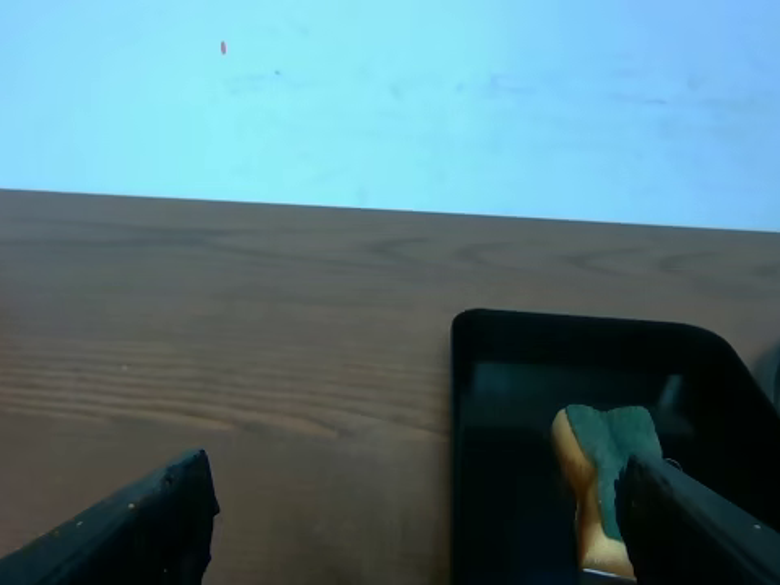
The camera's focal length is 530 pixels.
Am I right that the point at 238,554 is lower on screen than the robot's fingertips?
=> Yes.
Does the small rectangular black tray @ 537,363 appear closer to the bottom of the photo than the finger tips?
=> No.
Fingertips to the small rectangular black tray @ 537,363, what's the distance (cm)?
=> About 29.6cm.
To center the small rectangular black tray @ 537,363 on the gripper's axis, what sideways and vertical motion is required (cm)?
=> 8.6cm right and 13.9cm down.
